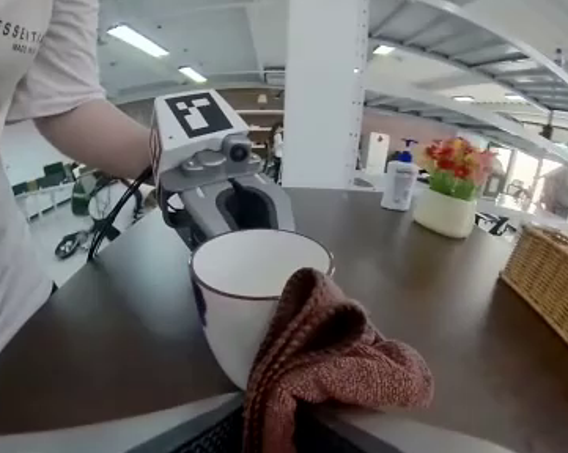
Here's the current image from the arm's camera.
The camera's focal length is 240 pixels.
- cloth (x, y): (310, 389)
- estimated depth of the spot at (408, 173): 53.5 cm.
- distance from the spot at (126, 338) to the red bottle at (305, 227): Not in this picture.
